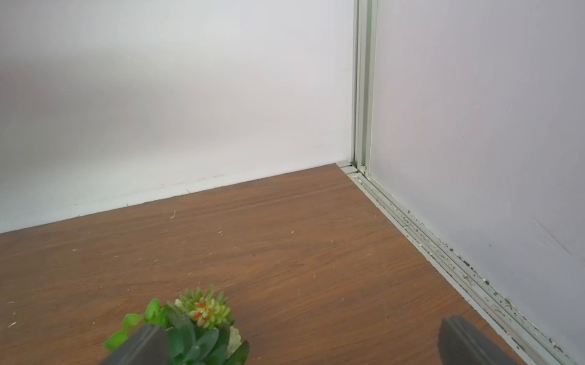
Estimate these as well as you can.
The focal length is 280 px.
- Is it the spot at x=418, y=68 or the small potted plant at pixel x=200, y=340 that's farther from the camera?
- the spot at x=418, y=68
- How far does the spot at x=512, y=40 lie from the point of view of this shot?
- about 10.8in
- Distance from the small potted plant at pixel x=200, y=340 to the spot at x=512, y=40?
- about 14.3in
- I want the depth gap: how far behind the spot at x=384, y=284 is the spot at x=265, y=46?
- about 6.2in
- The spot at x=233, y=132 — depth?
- about 20.1in
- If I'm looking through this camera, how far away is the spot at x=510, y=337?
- about 11.2in
